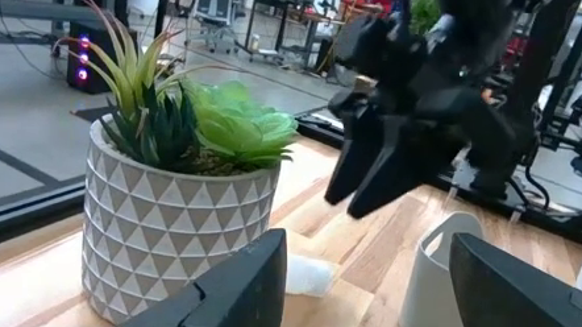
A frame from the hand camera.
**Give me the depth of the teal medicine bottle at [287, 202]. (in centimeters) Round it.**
teal medicine bottle not found

**Give the pixel coordinates of a white-potted green plant.**
[175, 208]

**Compute the depth of the surface at [71, 123] in camera coordinates. (in centimeters) Round it.**
286 cm

